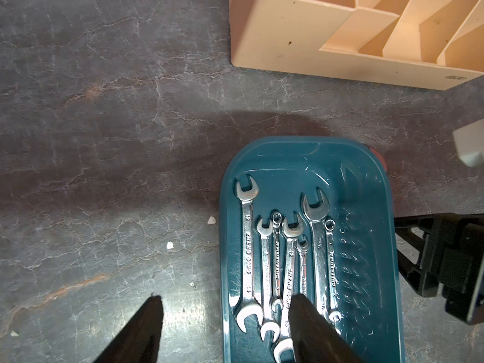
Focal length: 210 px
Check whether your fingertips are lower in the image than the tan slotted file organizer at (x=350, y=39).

Yes.

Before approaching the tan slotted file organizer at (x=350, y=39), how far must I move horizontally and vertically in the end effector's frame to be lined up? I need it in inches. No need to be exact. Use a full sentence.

To center the tan slotted file organizer at (x=350, y=39) on the tool axis, the gripper moves 6 in to the right and 5 in up.

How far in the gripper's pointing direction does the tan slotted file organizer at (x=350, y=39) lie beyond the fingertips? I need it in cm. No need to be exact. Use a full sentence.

Along the tool axis, the tan slotted file organizer at (x=350, y=39) sits beyond the tool tip by 23 cm.

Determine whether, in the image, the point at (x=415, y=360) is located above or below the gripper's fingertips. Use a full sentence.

In the image, the point at (x=415, y=360) is below the gripper's fingertips.

